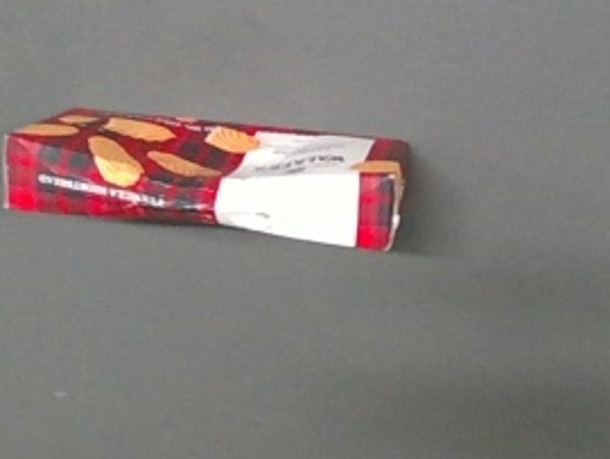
[request] Please tell me whether the spot at (105, 125) or the spot at (152, 419) is farther from the camera.
[reply] Of the pair the spot at (105, 125) and the spot at (152, 419), the one farther out is the spot at (152, 419).
[request] Estimate depth: the spot at (48, 292). A rough figure will do.
[reply] From the viewpoint of this photo, the spot at (48, 292) is 0.60 m away.
[request] The spot at (437, 243) or the spot at (335, 231): which one is farther away from the camera?
[reply] Between the spot at (437, 243) and the spot at (335, 231), the object deeper in the scene is the spot at (437, 243).
[request] How far is the spot at (105, 125) located from the spot at (597, 347)? A rough figure will do.
[reply] distance from the spot at (105, 125) to the spot at (597, 347) is roughly 0.33 m
[request] distance from camera to the spot at (597, 347)? A rough figure will do.
[reply] Measured from the camera, the spot at (597, 347) is 0.55 m away.
